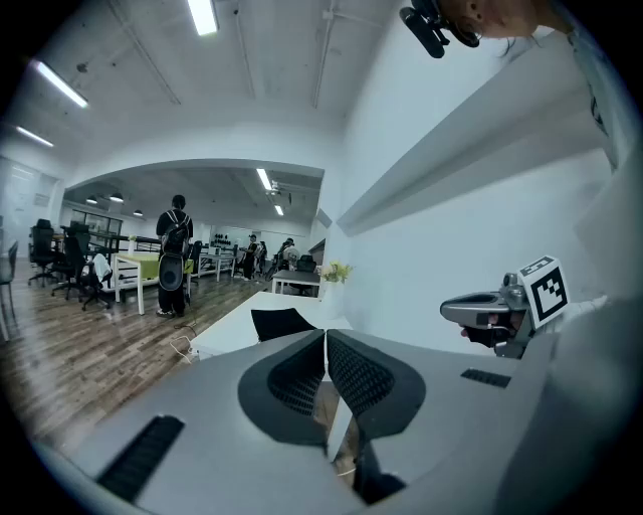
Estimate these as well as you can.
Input: Judging from the image, how far is the spot at pixel (243,236) from the spot at pixel (347,294), in metres?
Output: 4.59m
Input: Say the depth of the spot at pixel (267,346). Give it in metres.
Output: 0.08m
Input: depth from camera for the spot at pixel (202,136)
Give it in metres.
Output: 1.39m
Input: I'd like to know the distance between the spot at pixel (270,165) and the spot at pixel (267,346). Give it in metres.
Output: 2.01m
